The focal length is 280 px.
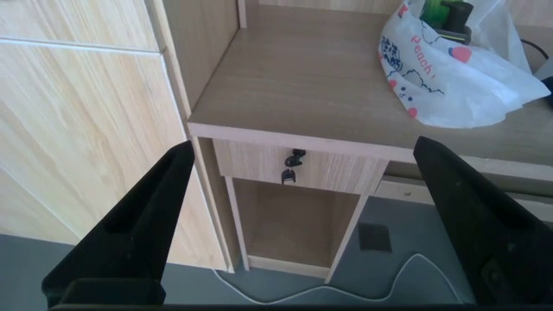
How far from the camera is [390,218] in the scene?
1058 mm

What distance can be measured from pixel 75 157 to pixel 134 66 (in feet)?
0.90

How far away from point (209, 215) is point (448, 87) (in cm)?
49.2

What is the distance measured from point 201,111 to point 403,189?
0.35 meters

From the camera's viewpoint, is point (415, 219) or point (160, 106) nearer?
point (160, 106)

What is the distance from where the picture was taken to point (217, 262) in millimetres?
808

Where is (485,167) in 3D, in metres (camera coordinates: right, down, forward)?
(0.292, 0.006, 0.397)

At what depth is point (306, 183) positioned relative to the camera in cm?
50.3

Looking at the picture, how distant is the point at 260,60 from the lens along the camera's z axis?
0.53 meters

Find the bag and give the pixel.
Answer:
(449, 65)

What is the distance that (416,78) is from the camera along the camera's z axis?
431 millimetres

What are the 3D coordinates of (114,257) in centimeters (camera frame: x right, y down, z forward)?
(-4.3, 2.5, 7.5)

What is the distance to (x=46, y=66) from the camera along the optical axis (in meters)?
0.38

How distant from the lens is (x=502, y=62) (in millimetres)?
377

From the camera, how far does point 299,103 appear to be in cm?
45.0

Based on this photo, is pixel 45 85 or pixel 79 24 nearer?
pixel 79 24

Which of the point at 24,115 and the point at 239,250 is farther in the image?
the point at 239,250

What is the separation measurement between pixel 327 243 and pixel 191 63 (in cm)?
67.2
